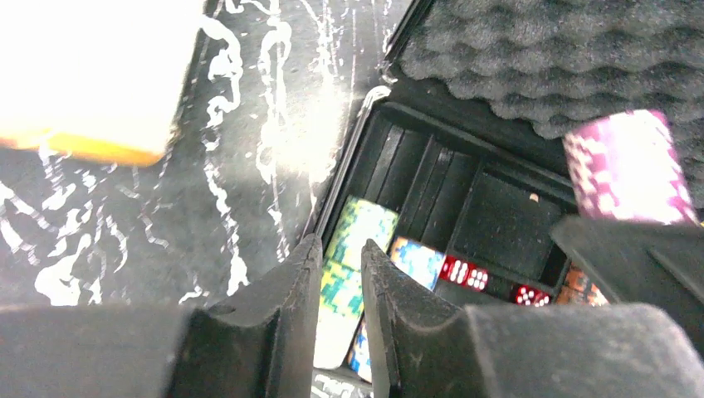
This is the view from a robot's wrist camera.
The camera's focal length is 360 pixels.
[request] So which is further, the spot at pixel (462, 143) or the spot at pixel (286, 288)? Return JSON.
[reply] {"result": "spot at pixel (462, 143)"}
[request] which is nearer, the spot at pixel (582, 196) or the spot at pixel (400, 211)
Return JSON.
[reply] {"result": "spot at pixel (582, 196)"}
[request] Between the spot at pixel (331, 60) and the spot at pixel (462, 143), what's the distance? In centimeters, please. Return JSON.
[reply] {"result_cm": 11.7}
[request] Let me know the depth of the spot at pixel (69, 216). In centimeters, please. Return JSON.
[reply] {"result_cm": 25.5}
[request] Depth reading at the spot at pixel (331, 60)? In centimeters, please. Return JSON.
[reply] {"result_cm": 27.5}
[request] Is distance camera to the spot at pixel (339, 343) smaller than 50cm? Return JSON.
[reply] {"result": true}
